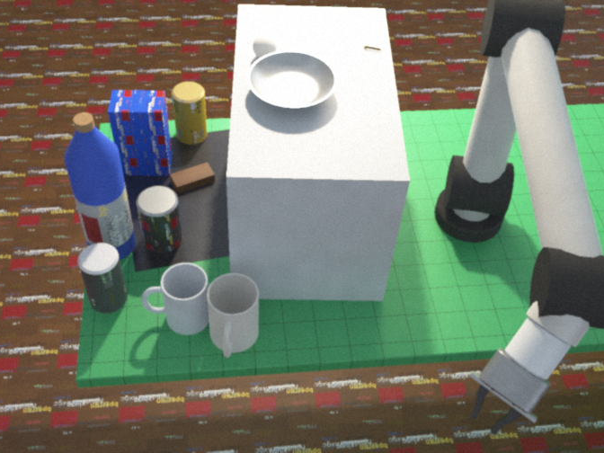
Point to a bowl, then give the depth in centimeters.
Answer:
(292, 79), 124.8 centimeters

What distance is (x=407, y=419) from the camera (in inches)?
82.51

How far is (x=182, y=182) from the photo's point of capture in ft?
4.891

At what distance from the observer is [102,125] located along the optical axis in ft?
5.301

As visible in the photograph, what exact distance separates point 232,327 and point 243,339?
0.044 meters

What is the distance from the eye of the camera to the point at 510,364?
1.039 metres

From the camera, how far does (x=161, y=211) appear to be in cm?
131.9

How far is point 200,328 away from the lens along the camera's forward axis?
1.288 m

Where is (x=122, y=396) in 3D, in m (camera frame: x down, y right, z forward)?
(0.477, -0.503, 2.096)

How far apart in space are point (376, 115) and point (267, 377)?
1.153 m

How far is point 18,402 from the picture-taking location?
6.790 feet

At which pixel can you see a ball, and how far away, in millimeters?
(264,45), 1253 millimeters

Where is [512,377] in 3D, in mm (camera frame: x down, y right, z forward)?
(207, 290, 1037)

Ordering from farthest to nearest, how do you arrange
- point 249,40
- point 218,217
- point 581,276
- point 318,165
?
point 218,217
point 249,40
point 318,165
point 581,276

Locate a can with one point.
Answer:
(159, 218)

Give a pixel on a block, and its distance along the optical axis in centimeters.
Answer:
[192,177], 150.0 centimeters

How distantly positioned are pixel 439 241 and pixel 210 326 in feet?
1.582

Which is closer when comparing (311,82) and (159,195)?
(311,82)

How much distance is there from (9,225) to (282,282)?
1502 millimetres

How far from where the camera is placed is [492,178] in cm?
136.6

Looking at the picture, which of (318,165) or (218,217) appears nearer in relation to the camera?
(318,165)
